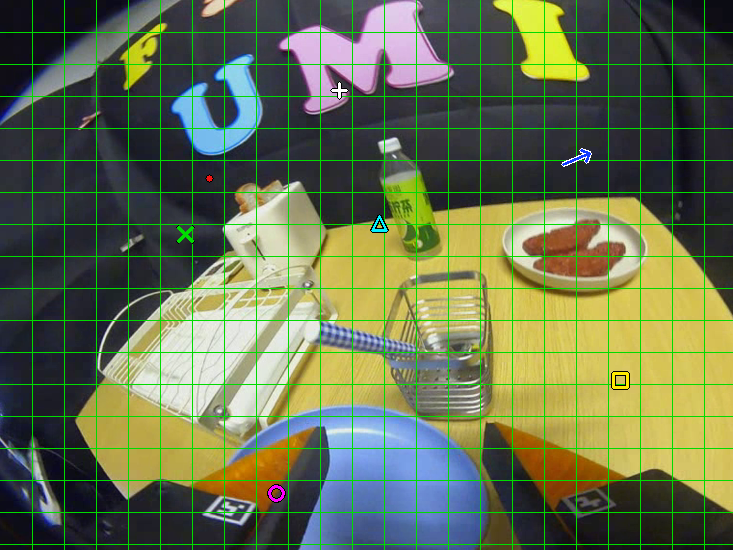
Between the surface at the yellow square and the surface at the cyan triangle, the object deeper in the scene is the surface at the cyan triangle.
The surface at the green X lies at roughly 97.9 cm from the camera.
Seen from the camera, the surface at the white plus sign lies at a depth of 59.2 cm.
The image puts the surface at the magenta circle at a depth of 7.7 cm.
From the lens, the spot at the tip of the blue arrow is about 51.7 cm away.
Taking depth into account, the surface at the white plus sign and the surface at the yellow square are 76.1 cm apart.
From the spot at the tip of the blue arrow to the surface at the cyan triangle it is 51.4 cm.
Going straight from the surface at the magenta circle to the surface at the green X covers 112.0 cm.
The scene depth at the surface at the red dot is 82.3 cm.
